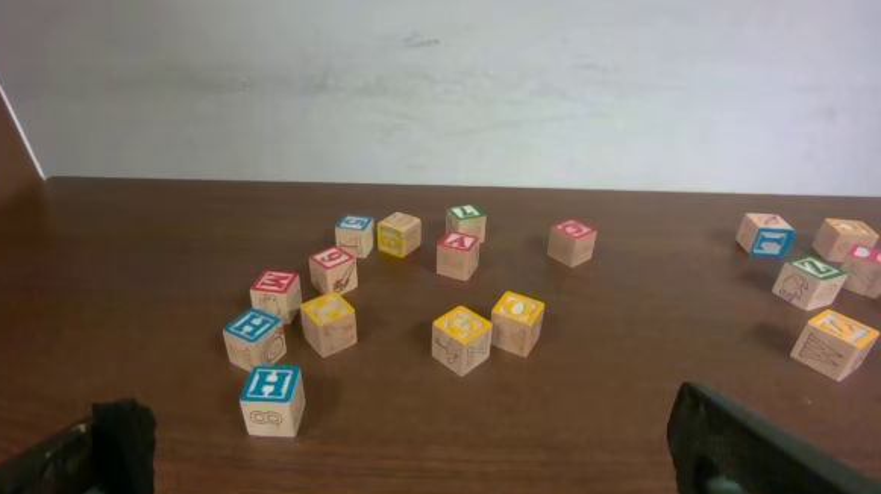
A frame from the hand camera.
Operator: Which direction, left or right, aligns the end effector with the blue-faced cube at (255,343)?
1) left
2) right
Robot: 1)
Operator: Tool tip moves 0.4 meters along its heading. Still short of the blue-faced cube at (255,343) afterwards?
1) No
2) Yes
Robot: 1)
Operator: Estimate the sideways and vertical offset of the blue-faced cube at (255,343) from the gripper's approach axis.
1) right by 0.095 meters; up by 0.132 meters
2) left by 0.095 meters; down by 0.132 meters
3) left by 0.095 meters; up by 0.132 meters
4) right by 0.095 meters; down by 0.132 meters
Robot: 2)
